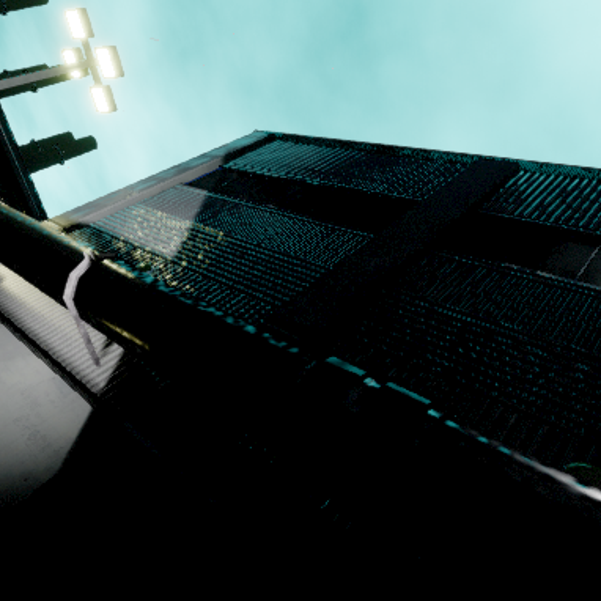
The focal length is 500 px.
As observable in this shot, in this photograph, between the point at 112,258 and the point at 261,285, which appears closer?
the point at 112,258

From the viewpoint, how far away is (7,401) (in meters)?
7.38

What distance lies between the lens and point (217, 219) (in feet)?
38.3

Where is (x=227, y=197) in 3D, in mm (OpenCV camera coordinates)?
(-1910, -2712, 12736)

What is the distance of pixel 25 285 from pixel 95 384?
419 centimetres

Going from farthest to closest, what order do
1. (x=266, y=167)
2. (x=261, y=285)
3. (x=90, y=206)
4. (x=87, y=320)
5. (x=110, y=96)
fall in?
(x=266, y=167)
(x=90, y=206)
(x=110, y=96)
(x=261, y=285)
(x=87, y=320)

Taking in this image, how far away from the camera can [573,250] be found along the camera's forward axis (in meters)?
8.80

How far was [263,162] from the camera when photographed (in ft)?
47.9

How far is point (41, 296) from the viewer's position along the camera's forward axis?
9.80 m

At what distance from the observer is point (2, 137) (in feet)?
104

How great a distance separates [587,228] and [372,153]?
6476 millimetres

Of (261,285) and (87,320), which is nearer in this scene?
(87,320)

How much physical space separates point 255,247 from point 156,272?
2041 millimetres

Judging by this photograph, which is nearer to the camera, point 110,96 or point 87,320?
point 87,320

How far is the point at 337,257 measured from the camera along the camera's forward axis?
31.1 ft

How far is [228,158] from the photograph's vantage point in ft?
49.8

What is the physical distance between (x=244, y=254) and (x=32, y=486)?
18.0 feet

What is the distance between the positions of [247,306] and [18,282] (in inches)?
213

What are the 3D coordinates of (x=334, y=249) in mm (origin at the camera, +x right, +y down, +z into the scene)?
(638, -1040, 9739)

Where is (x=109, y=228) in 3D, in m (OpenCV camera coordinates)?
(-4.71, -1.81, 12.11)

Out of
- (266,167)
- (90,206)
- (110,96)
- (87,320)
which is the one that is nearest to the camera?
(87,320)

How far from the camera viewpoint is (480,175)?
36.6 feet

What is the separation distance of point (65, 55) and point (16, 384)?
30.1 ft
